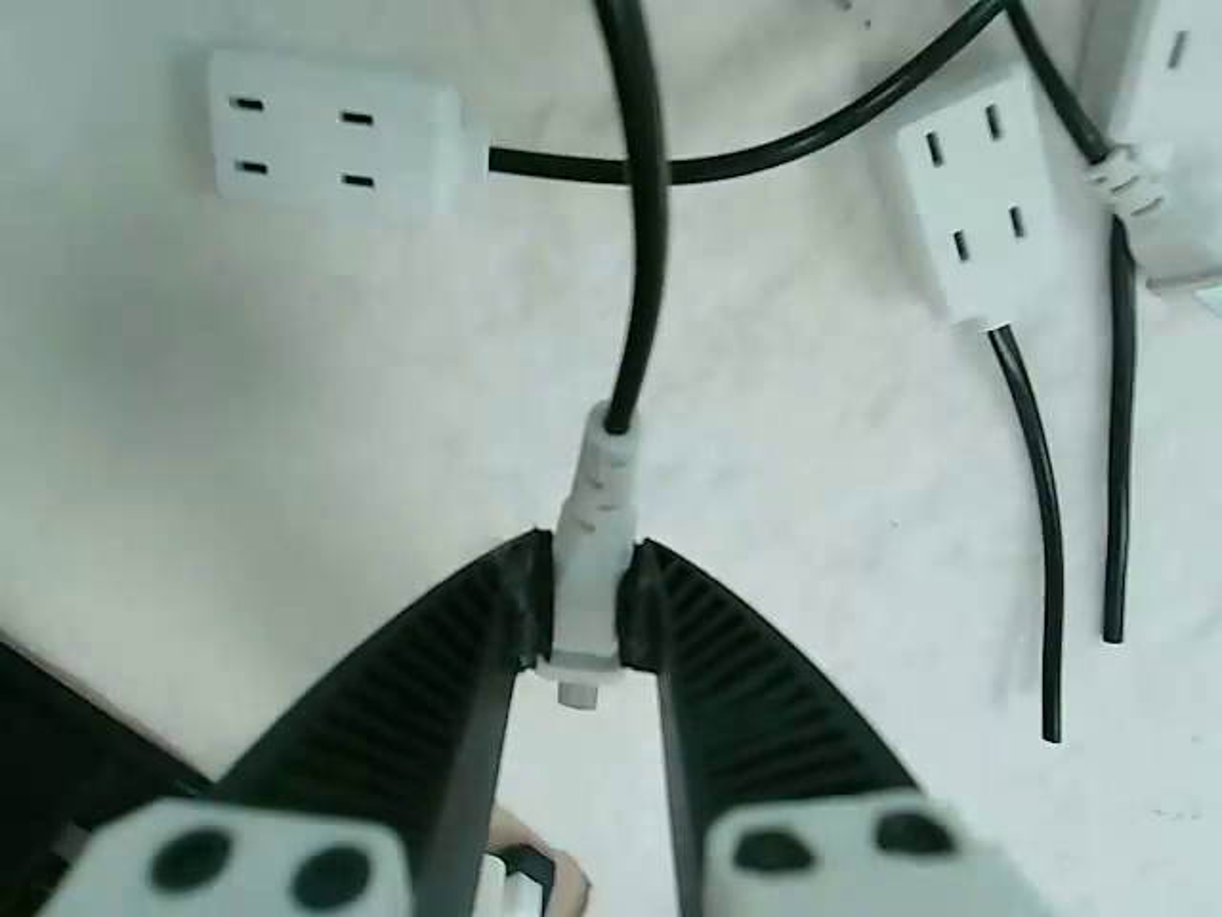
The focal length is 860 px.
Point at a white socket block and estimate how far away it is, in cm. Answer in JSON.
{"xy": [335, 140], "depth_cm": 18.9}
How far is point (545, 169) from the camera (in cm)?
19.1
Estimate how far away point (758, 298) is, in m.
0.207
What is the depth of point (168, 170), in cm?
19.1
